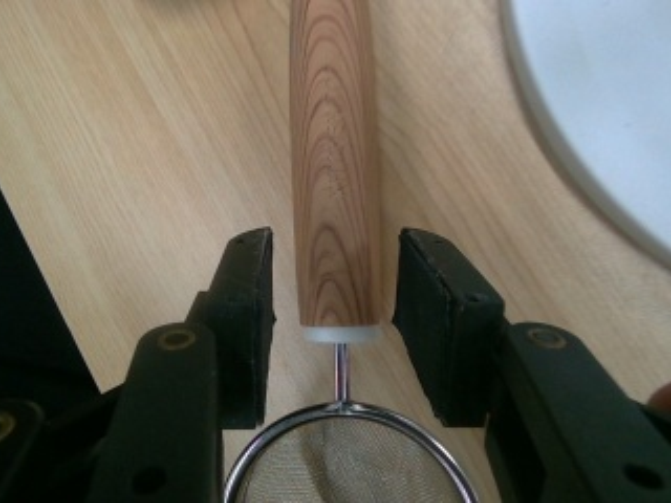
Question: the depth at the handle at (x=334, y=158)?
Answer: 3.9 in

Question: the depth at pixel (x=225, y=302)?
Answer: 2.9 in

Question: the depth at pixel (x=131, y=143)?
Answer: 6.3 in

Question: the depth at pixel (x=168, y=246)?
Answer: 6.2 in

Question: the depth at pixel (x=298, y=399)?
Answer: 5.8 in

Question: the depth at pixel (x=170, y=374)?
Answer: 2.4 in

